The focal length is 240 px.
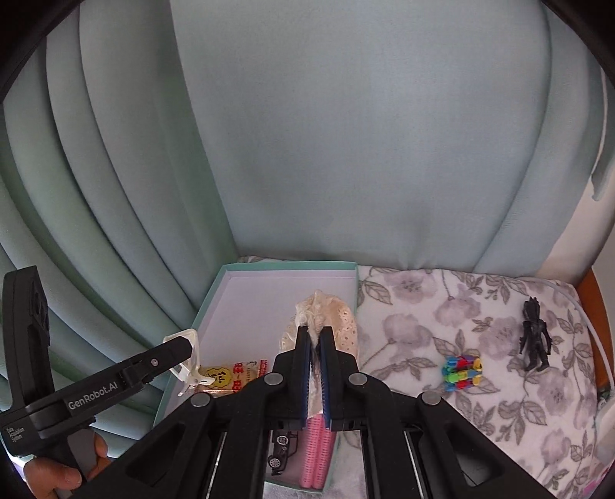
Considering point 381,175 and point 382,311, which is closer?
point 381,175

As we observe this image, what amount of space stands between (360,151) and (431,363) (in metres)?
0.250

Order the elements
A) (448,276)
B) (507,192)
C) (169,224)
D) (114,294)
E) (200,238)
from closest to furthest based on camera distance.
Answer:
(507,192) → (114,294) → (169,224) → (448,276) → (200,238)

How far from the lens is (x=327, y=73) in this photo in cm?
15.9

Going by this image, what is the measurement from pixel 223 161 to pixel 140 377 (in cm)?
25.6

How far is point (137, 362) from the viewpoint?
0.106 metres

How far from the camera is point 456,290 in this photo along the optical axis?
28.9cm

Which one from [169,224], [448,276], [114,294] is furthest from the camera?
[448,276]

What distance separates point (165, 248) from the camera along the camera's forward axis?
0.275 meters

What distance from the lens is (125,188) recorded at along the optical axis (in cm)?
19.9

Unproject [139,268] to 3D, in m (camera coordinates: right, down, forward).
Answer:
(-0.220, -0.002, 0.245)

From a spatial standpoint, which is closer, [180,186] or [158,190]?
[158,190]

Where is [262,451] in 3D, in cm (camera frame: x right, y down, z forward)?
(-1.2, 4.6, 4.6)

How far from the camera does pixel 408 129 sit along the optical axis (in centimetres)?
18.5

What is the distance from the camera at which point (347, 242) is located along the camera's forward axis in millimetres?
328

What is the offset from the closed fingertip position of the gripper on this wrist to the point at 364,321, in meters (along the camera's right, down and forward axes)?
(0.068, 0.030, 0.169)

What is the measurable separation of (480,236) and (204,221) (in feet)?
1.284

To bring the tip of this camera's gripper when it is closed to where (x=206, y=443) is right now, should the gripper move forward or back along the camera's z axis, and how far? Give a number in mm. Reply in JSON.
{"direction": "back", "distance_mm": 81}

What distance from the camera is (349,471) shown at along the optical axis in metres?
0.174

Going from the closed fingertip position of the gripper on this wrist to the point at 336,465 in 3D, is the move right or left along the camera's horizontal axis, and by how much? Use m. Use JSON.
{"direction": "right", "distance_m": 0.025}

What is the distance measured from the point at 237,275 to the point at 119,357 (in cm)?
24.5

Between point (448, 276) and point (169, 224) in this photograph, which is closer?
point (169, 224)

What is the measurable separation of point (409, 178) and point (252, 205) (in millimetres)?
208

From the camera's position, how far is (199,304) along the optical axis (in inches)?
14.02

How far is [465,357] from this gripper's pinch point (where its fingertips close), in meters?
0.187

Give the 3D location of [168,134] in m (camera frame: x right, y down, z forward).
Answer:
(-0.176, -0.167, 0.216)

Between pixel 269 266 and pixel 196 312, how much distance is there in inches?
5.72
